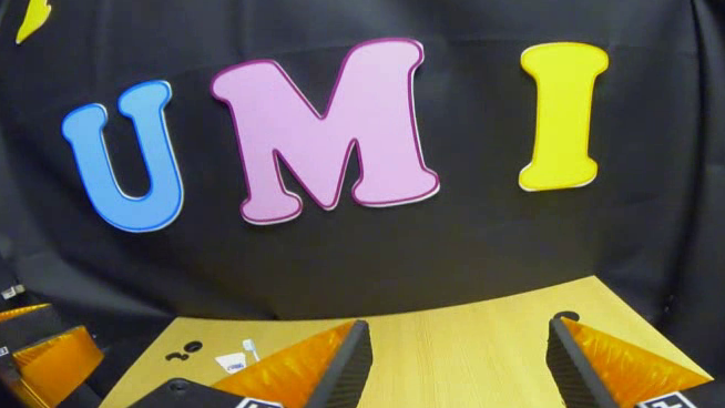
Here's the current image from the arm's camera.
Distance of pixel (386, 132) from camera < 100 centimetres?
Answer:
yes
Length of the straight line joining pixel (404, 344) and pixel (628, 251) in centimeters? No need to be exact.
Answer:
55 centimetres
Report the depth difference of pixel (722, 355) with respect to pixel (629, 405). In centimeters, please. No need to be exact.
Answer:
41 centimetres
